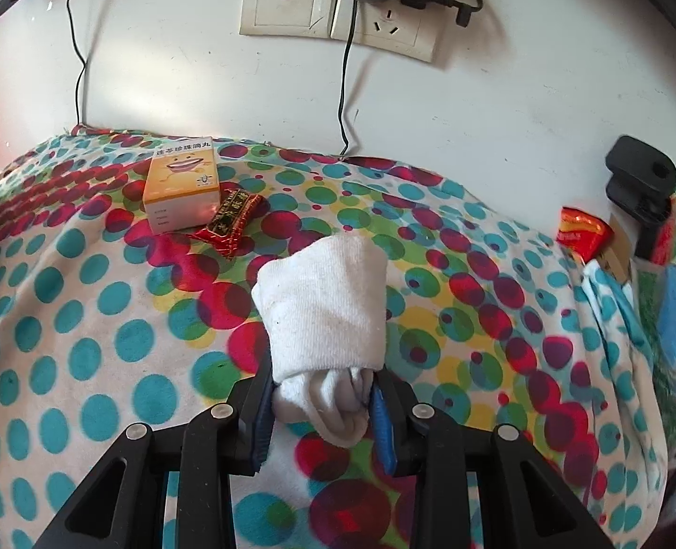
Q: Quick check: how far is pixel (93, 283) from the rolled white sock @ (323, 311) in centimetres?
A: Approx. 15.0 centimeters
Q: Camera distance of the dotted cloth @ (86, 339) in centimetres?
A: Approx. 11.0 centimeters
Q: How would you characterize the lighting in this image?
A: Bright, with soft shadows
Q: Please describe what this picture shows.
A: A black two-fingered gripper is positioned around a bundled white fabric item above a colorful covered surface, with a small box and a shiny red wrapped item behind it and a white wall with electrical sockets in the background.
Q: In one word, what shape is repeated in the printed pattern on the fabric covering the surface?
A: Circles
